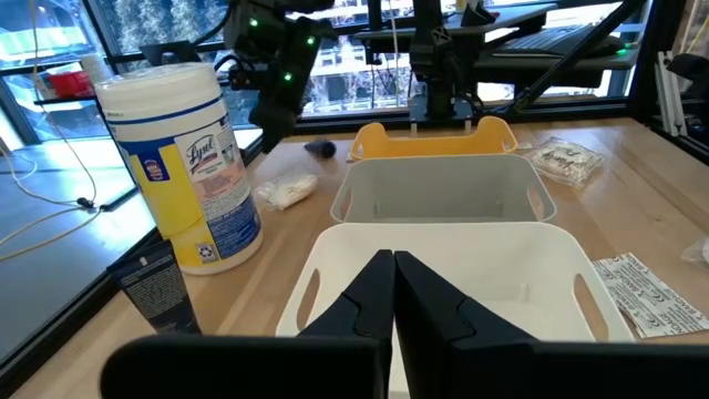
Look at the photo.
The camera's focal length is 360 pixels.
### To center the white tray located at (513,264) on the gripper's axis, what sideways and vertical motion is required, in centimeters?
Right 11.5 centimeters, then down 9.0 centimeters

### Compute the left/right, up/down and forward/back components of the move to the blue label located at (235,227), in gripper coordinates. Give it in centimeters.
Left 14.6 centimeters, then down 10.4 centimeters, then forward 26.4 centimeters

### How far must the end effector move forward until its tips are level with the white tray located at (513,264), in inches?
6.2 inches

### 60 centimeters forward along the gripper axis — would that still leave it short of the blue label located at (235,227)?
Nope

